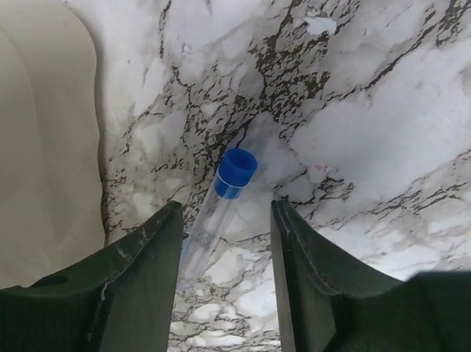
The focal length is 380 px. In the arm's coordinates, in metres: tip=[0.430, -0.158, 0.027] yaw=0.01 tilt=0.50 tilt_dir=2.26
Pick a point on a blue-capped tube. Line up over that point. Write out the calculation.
Blue-capped tube: at (239, 164)
Going straight down, the gripper lands at: (235, 198)
Error right in the picture ≈ 0.005 m
Error up in the picture ≈ 0.022 m
Picture right, in the arm's axes = (cos(yaw), sin(yaw)) = (cos(0.01), sin(0.01)) = (1.000, 0.010)
Picture up, in the arm's axes = (-sin(yaw), cos(yaw)) = (-0.010, 1.000)
Move = error right × picture right + error up × picture up = 0.005 × (1.000, 0.010) + 0.022 × (-0.010, 1.000) = (0.005, 0.022) m
New position = tip + move = (0.430, -0.158) + (0.005, 0.022) = (0.435, -0.136) m
Distance to move = √(0.005² + 0.022²) = 0.023 m
Lined up already (within 0.02 m)? 0.023 ≥ 0.02, so no
